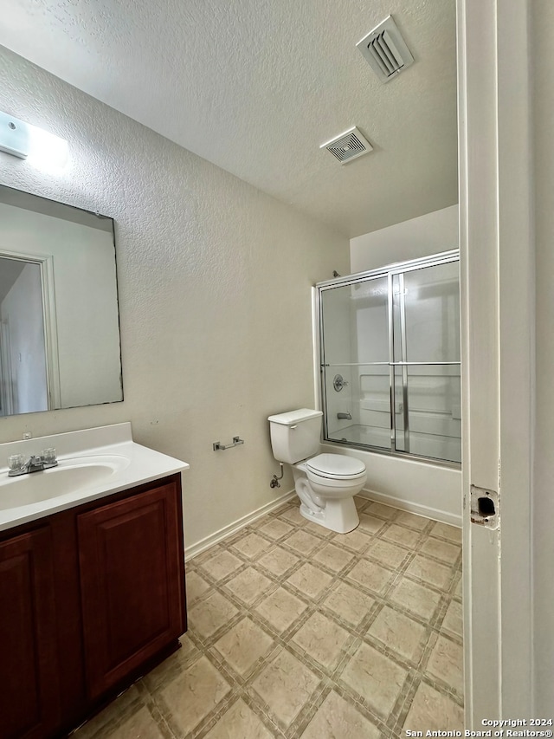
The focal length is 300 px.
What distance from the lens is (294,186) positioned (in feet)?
7.17

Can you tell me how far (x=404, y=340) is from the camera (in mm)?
2518

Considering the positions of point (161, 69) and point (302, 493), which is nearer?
point (161, 69)

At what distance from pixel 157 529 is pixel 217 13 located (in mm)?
1955

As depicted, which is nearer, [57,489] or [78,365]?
[57,489]

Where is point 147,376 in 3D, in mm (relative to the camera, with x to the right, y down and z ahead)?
(-705, 38, 1628)

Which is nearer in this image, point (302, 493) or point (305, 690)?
point (305, 690)

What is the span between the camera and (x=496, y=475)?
1.41 feet

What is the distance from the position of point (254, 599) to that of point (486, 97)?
1.89m

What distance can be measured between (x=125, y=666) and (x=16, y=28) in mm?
2418

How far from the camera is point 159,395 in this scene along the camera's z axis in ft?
5.50

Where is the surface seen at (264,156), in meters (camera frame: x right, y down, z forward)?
(-0.08, -1.33, 1.87)

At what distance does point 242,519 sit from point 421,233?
2815 millimetres

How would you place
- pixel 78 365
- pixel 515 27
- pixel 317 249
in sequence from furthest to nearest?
pixel 317 249, pixel 78 365, pixel 515 27

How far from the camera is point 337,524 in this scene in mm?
2020

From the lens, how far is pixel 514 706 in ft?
1.39

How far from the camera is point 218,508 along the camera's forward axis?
195cm

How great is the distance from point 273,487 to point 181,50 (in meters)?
2.52

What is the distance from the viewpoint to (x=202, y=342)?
6.15 ft

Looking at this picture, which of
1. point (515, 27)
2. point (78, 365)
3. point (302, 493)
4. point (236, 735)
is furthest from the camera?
point (302, 493)

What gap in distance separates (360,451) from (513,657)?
7.17ft

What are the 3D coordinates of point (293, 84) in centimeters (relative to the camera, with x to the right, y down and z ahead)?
(8, -134, 141)

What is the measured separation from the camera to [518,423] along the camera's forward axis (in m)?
0.40
